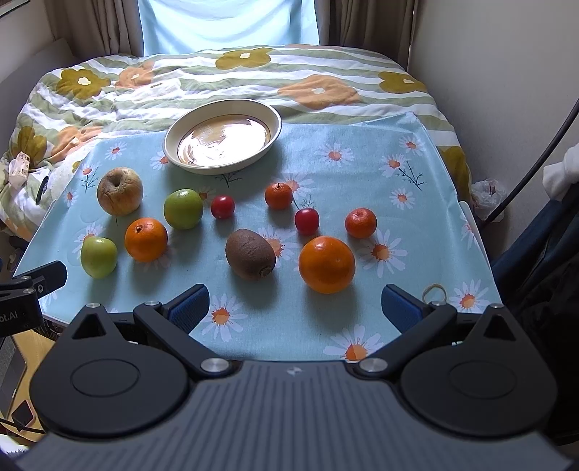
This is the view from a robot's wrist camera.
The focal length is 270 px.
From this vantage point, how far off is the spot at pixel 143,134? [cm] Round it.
~48cm

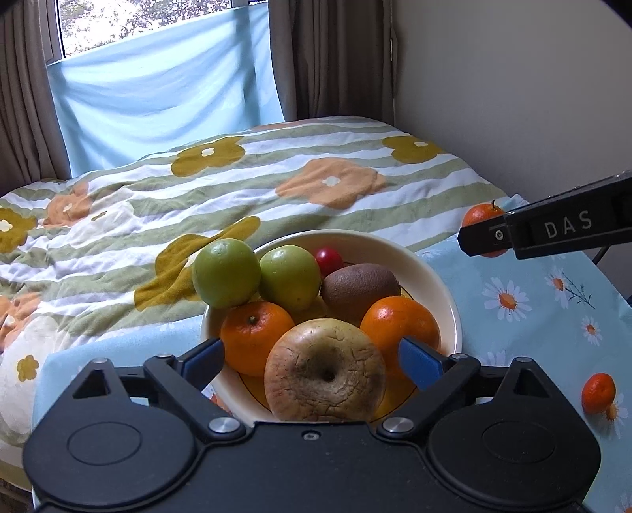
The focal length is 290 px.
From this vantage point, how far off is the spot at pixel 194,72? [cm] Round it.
~107cm

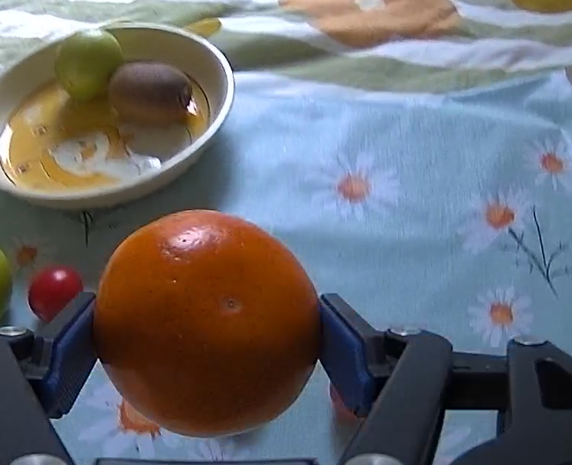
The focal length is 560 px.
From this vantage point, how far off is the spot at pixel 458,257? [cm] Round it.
~34cm

